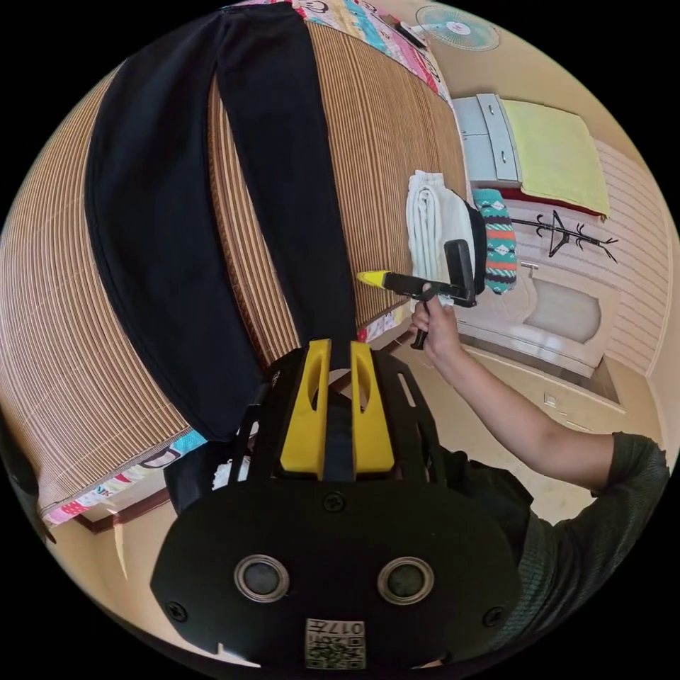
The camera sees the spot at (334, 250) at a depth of 11 in.
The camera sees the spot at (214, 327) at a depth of 8 in.
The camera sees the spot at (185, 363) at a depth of 7 in.
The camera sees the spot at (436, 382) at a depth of 52 in.
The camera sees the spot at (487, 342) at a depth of 85 in.
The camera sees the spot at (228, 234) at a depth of 7 in.
